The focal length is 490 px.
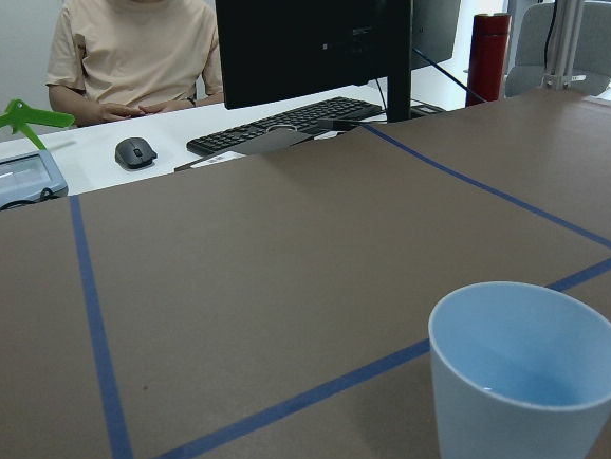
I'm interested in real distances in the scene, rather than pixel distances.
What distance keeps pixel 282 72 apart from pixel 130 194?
0.321 m

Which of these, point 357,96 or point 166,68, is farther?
point 166,68

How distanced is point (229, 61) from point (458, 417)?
603mm

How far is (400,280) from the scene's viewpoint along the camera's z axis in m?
0.382

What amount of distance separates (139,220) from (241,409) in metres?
0.280

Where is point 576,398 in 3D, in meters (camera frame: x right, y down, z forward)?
(0.123, 0.076, 0.222)

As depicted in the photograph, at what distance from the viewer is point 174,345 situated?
0.333 metres

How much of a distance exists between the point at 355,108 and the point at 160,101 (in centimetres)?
63.3

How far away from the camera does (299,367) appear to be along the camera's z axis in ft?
1.010

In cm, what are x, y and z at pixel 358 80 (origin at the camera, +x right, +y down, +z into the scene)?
(9.2, -25.7, 84.2)

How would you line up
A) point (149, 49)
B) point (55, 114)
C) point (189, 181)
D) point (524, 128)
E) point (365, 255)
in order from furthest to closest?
point (149, 49) > point (55, 114) > point (524, 128) > point (189, 181) > point (365, 255)

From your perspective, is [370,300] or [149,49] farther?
[149,49]

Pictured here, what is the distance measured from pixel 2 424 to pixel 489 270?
1.147ft

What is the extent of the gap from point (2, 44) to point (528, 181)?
2.162 meters

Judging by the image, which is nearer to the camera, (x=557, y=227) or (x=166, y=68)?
(x=557, y=227)

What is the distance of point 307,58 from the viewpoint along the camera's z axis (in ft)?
2.495

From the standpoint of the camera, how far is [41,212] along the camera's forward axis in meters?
0.532

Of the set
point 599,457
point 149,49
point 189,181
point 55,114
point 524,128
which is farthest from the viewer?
point 149,49

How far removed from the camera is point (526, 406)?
18.6 centimetres

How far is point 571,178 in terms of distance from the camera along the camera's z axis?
0.532 meters

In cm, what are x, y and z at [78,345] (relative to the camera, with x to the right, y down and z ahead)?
(-15.7, 8.0, 33.8)

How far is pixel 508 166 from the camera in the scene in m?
0.567

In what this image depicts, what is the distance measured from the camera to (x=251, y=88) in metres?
0.727
